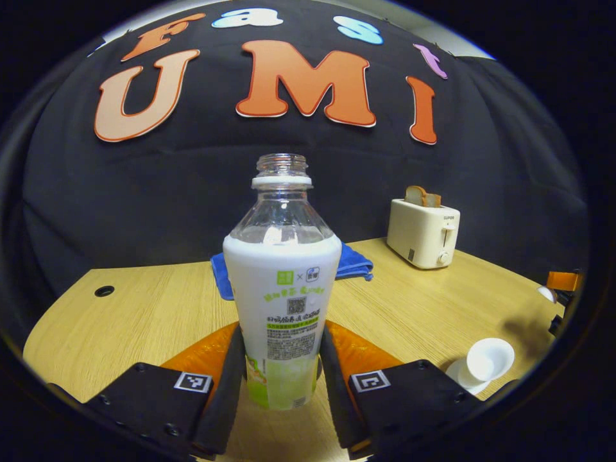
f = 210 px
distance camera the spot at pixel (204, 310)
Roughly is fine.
273mm.

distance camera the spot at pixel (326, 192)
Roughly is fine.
500mm.

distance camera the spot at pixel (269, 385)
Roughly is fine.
92mm.

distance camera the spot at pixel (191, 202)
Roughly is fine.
400mm.

